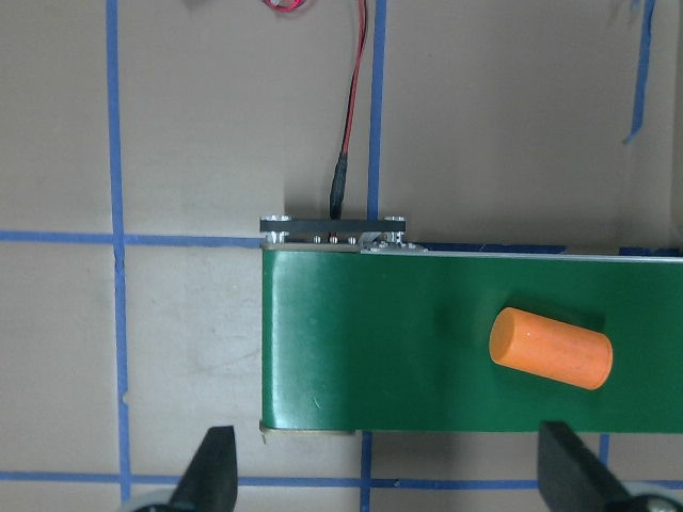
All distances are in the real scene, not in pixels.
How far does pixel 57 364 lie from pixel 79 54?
0.291 meters

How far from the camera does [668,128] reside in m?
0.464

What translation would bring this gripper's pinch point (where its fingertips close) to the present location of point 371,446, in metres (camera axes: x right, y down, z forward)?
(0.015, 0.131, 0.334)

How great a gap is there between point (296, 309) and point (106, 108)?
0.257m

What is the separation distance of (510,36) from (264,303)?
0.327 m

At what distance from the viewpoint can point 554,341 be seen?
38.6 cm

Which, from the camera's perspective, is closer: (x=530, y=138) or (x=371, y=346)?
(x=371, y=346)

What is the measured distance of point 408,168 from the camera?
1.520 feet

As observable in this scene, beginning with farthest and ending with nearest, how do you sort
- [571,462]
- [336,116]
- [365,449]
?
[365,449] > [336,116] > [571,462]

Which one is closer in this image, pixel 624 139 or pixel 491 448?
pixel 624 139

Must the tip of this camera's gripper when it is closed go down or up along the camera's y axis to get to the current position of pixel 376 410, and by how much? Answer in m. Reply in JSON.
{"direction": "down", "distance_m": 0.069}

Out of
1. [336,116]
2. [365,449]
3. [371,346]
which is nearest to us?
[371,346]

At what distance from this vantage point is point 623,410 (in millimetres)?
420

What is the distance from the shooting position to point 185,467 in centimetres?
49.3

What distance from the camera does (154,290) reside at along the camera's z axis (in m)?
0.472

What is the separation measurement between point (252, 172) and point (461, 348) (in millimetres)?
245

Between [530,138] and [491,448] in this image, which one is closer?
[530,138]

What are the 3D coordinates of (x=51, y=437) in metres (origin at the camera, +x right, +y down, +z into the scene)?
(-0.289, 0.178, 0.487)

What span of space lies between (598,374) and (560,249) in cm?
13.3

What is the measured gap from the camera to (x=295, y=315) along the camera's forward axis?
0.403m

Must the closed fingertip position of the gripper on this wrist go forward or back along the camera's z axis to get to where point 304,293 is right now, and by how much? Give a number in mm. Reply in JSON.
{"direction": "forward", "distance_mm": 241}

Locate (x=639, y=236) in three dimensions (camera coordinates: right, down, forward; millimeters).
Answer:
(284, -21, 475)

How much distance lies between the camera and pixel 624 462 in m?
0.501

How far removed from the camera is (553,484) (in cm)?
13.5

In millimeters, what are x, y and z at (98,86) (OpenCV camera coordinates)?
(-223, -156, 449)

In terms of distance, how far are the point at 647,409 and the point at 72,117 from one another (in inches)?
22.41

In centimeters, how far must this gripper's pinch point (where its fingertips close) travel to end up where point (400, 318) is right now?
24.8
